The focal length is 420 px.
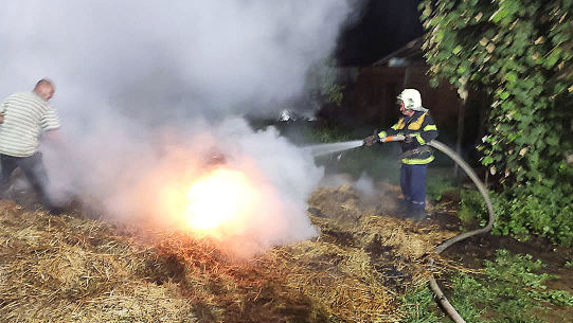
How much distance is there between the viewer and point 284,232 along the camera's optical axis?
511 centimetres

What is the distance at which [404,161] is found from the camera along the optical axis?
594 centimetres

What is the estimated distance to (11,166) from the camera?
5090 millimetres

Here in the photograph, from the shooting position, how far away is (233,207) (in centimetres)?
529

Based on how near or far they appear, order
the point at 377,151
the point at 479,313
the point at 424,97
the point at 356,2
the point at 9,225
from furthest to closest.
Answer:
the point at 424,97, the point at 377,151, the point at 356,2, the point at 9,225, the point at 479,313

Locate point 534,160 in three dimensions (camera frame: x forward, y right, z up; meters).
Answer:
(5.85, 3.42, 0.02)

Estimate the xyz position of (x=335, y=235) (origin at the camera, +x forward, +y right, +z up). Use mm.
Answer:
(5359, 617, -941)

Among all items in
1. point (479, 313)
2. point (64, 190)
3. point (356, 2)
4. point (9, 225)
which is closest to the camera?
point (479, 313)

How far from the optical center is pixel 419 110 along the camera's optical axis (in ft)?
19.0

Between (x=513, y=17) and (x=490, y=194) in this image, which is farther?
(x=490, y=194)

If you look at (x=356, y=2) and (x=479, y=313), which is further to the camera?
(x=356, y=2)

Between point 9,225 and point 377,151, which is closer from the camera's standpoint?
point 9,225

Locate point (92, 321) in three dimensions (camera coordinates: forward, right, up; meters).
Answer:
(3.39, -1.58, -1.30)

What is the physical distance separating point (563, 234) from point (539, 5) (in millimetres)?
2914

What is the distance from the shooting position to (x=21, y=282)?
3.83 meters

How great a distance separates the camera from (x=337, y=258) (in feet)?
15.3

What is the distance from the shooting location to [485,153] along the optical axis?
631cm

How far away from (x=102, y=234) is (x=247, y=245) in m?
1.72

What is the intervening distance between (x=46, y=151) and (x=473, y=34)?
644 centimetres

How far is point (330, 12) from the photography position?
6726 mm

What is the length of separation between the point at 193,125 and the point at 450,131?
791cm

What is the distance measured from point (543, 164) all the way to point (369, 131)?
684 cm

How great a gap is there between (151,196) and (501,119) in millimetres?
4985
